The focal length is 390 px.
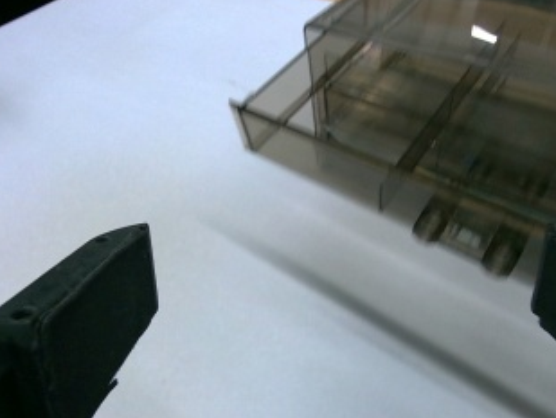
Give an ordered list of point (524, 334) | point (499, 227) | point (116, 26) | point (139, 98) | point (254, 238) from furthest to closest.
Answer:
point (116, 26) > point (139, 98) > point (254, 238) > point (524, 334) > point (499, 227)

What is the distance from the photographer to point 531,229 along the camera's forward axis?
0.109 metres

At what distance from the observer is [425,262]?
22.1 cm

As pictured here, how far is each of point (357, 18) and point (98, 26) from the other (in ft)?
1.346

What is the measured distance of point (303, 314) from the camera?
0.702 feet

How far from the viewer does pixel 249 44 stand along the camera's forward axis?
1.352 feet

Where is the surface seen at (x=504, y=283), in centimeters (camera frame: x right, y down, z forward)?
(12.4, 4.1, 20.5)

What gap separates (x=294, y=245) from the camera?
243 millimetres

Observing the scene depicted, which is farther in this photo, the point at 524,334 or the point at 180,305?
the point at 180,305

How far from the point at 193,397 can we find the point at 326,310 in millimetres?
80

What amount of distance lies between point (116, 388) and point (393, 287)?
6.09 inches

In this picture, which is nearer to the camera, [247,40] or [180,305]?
[180,305]

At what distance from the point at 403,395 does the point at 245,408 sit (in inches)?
2.97

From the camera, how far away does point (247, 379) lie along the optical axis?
0.646 feet

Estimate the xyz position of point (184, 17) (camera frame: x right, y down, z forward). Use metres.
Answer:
(-0.112, -0.231, 0.479)

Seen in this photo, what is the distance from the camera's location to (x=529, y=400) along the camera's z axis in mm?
169

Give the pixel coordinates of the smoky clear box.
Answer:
(486, 128)

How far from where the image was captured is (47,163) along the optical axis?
33.5cm
